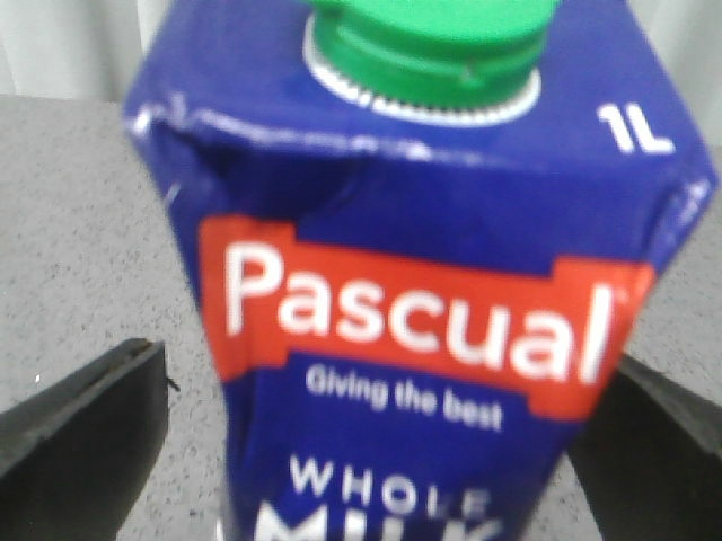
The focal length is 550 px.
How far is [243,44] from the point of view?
0.231ft

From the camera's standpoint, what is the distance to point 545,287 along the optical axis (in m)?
0.066

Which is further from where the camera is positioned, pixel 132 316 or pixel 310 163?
pixel 132 316

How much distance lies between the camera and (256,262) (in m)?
0.069

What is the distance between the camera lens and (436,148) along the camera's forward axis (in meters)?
0.064

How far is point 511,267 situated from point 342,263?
0.020 metres

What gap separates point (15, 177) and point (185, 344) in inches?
8.66

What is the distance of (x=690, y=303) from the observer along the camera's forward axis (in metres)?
0.352

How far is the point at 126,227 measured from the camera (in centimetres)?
36.4

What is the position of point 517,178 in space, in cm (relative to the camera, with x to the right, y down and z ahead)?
(1.8, -0.8, 6.4)

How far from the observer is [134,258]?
0.337 m

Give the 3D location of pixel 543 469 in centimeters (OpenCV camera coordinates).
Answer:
(2.5, 3.1, 7.6)

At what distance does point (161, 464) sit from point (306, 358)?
18.8cm

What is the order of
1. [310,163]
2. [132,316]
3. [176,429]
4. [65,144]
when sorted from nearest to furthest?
[310,163] → [176,429] → [132,316] → [65,144]

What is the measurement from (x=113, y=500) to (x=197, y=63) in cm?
6.6

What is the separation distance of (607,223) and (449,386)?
0.028 m

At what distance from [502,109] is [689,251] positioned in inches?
15.83

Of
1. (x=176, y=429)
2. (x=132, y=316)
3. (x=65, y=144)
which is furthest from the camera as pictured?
(x=65, y=144)

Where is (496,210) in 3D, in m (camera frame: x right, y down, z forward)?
(0.016, -0.004, 0.065)

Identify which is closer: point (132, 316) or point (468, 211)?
point (468, 211)

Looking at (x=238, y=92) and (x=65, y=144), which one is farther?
(x=65, y=144)

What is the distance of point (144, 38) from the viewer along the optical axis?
490 millimetres

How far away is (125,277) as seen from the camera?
0.321m
